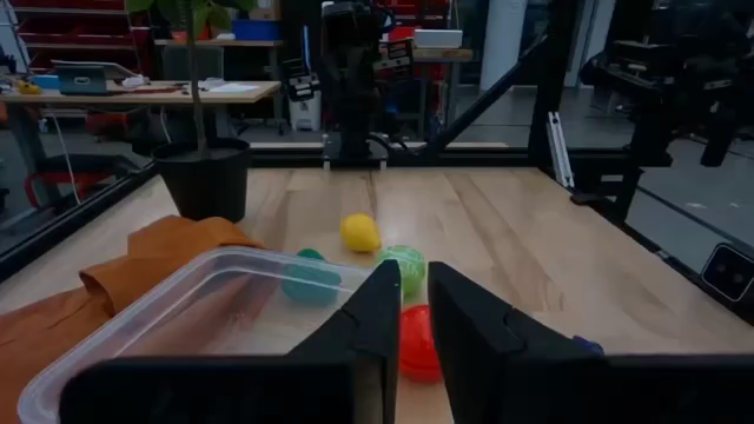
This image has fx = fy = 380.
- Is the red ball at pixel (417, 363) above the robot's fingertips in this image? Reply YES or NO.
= NO.
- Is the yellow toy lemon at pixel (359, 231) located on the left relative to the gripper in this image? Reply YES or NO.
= YES.
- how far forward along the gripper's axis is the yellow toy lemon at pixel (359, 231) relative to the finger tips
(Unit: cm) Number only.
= 30.5
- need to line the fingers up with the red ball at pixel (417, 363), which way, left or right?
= right
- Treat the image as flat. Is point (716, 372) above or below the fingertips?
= Below.
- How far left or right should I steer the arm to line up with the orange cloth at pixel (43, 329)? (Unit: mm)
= left 287
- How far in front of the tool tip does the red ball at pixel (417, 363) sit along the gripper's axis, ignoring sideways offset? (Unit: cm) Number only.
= 12.0
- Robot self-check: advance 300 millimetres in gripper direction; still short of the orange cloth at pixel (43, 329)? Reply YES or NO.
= NO.
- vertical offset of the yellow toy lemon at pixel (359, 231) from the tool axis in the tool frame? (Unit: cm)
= down 10.9
